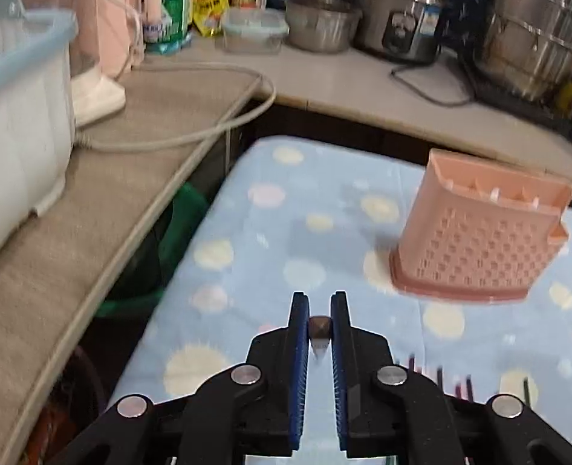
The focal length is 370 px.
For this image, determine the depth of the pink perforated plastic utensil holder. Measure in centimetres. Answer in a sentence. The camera is 31.6 cm from the pink perforated plastic utensil holder.
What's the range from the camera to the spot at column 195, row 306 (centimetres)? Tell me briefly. Somewhere near 35.6 cm.
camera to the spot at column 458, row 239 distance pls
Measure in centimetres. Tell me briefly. 33.2 cm from the camera.
